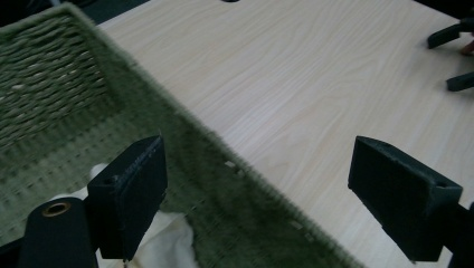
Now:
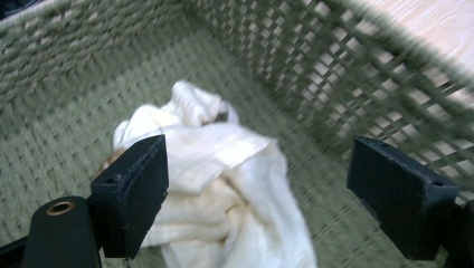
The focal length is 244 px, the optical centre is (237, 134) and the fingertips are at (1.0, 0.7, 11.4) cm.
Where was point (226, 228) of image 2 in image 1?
out of view
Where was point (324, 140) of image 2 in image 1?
[225, 209]
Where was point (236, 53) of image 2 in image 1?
[153, 132]
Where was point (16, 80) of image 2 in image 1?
out of view
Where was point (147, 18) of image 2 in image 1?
[72, 101]
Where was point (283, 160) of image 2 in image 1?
[189, 232]
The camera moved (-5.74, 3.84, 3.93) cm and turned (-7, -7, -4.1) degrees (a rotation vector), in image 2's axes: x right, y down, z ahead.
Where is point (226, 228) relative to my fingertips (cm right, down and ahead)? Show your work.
In image 1: out of view, so can't triangulate
Depth by eye ~ 16.7 cm
Right of the camera = (x - centre x) * depth / focal length = (226 - 237) * 16.7 / 244 = -0.8 cm
Down from the camera = (y - centre y) * depth / focal length = (228 - 134) * 16.7 / 244 = 6.4 cm
From the fingertips = (right, down, depth) - fingertips = (-0.8, 6.4, 16.7) - (1.0, 0.7, 11.4) = (-1.8, 5.7, 5.3) cm
Between the fingers? no
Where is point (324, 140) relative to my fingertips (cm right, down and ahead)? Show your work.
In image 1: (225, 209)
Lens distortion: small
Corrected for the turn = (225, 209) rotated by (7, 7, 4.1) degrees = (251, 177)
Disparity in x = 251 - 324 = -73 px
Pixels from centre = 251 - 237 = 14 px
Depth = (focal length * move right - pixels from centre * move ahead) / disparity = (244 * (-5.74) - 14 * 3.93) / (-73) = (-1400.56 - 55.02) / (-73) = -1455.58 / (-73) = 19.9 cm
Right of the camera = (x - centre x) * depth / focal length = (324 - 237) * 19.9 / 244 = 7.1 cm
Down from the camera = (y - centre y) * depth / focal length = (140 - 134) * 19.9 / 244 = 0.5 cm
From the fingertips = (right, down, depth) - fingertips = (7.1, 0.5, 19.9) - (1.0, 0.7, 11.4) = (6.1, -0.2, 8.5) cm
Between the fingers? no
